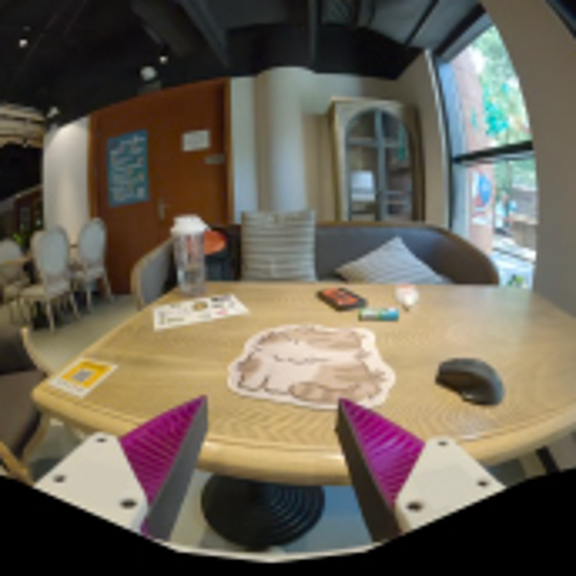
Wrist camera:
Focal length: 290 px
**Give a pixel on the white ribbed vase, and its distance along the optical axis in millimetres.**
not in frame

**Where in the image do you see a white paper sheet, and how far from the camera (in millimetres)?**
(199, 313), 670 mm

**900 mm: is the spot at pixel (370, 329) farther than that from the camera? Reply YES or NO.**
NO

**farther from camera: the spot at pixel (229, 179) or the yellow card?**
the spot at pixel (229, 179)

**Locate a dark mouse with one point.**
(470, 380)

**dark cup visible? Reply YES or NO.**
NO

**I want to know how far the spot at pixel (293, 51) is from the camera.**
around 1929 mm

